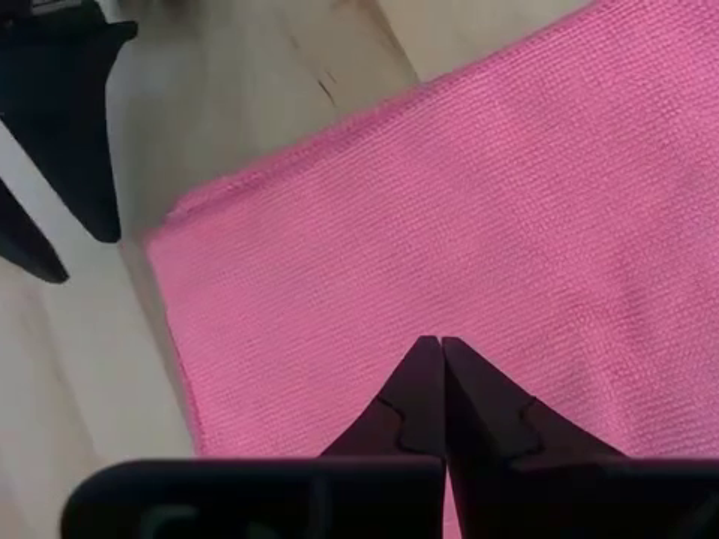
**Question:** From where the camera stands, is the point at 126,169 or the point at 312,253 closer?
**Answer:** the point at 312,253

**Question:** the depth at the point at 128,90? Round it.
**Answer:** 9 inches

**Question:** depth from camera for the point at 74,400
Round it.
**Answer:** 8 inches

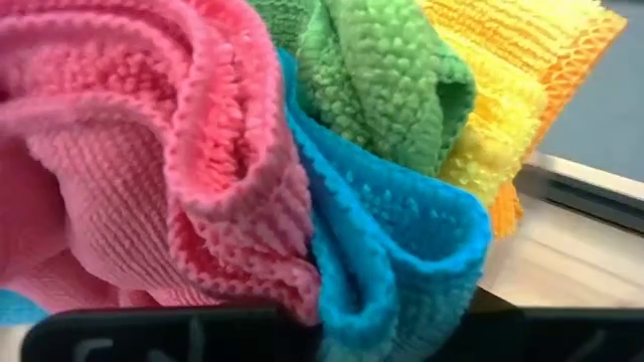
**Question:** the depth at the point at 147,148? Round it.
**Answer:** 3 inches

**Question:** depth from camera for the point at 251,43
Round it.
**Answer:** 3 inches

